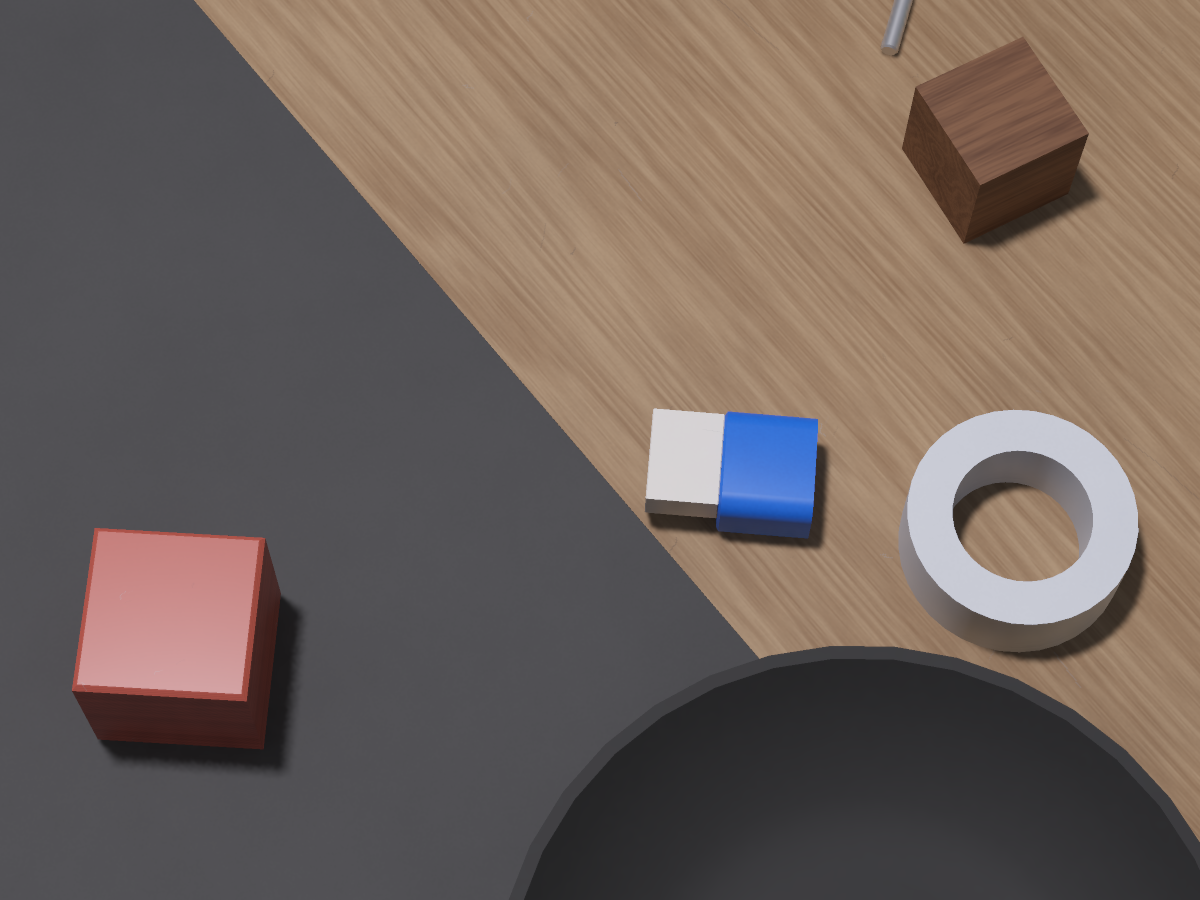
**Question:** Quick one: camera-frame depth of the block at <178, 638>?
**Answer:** Approximately 59.5 cm.

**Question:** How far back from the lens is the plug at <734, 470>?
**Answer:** Approximately 63.3 cm.

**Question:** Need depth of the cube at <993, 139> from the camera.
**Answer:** Approximately 65.3 cm.

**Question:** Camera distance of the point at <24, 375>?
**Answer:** Approximately 66.0 cm.

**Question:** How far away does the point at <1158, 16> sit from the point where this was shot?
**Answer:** Approximately 70.2 cm.

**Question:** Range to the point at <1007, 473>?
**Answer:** Approximately 64.7 cm.

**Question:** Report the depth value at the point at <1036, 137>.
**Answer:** Approximately 65.4 cm.

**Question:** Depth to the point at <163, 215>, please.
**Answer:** Approximately 67.8 cm.

